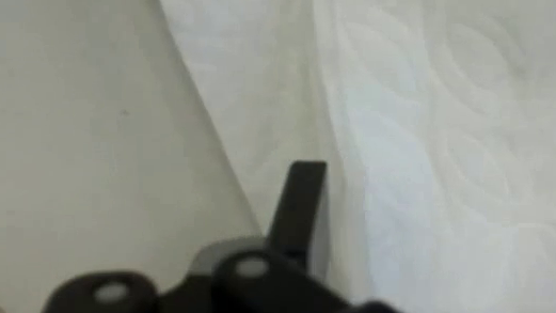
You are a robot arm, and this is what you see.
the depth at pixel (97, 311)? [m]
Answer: 0.109
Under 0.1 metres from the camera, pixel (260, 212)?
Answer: No
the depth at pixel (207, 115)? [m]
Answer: 0.191
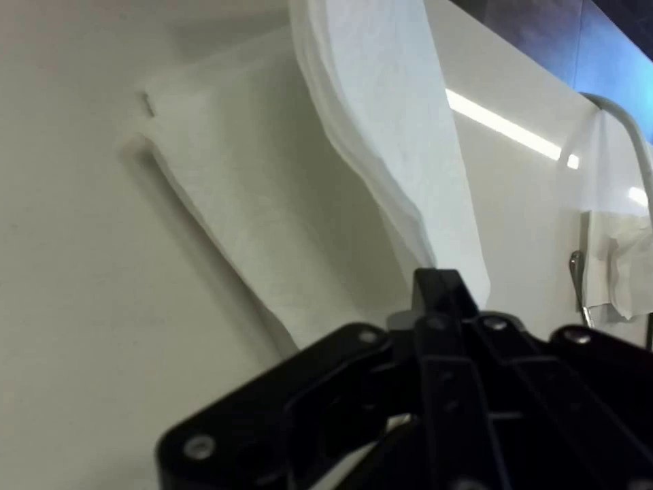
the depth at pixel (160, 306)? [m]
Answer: 0.186
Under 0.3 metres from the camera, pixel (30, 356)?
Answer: Yes
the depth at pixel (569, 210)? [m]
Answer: 0.383
